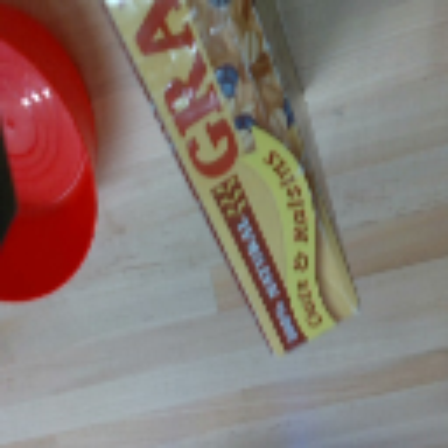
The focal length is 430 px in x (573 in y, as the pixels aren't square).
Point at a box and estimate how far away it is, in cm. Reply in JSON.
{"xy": [211, 71], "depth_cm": 11.6}
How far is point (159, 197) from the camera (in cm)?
28.9
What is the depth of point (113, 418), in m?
0.39
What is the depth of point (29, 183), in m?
0.28
